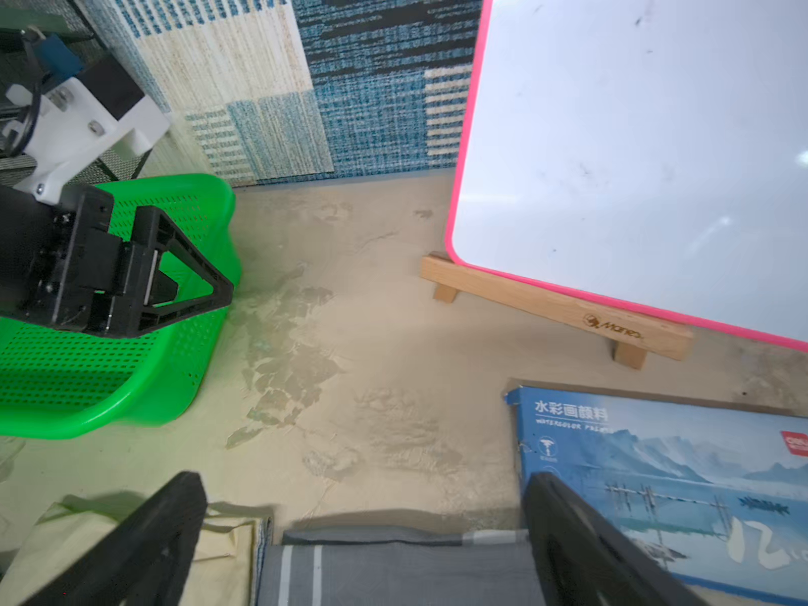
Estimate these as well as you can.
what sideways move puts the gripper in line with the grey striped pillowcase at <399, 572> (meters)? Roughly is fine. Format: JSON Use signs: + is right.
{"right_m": 0.02}

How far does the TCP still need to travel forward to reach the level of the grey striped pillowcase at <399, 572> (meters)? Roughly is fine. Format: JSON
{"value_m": 0.06}

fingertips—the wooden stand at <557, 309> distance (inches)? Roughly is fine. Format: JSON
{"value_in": 9}

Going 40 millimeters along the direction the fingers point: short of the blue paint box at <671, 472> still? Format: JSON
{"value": true}

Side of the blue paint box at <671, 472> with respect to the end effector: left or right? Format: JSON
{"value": "right"}

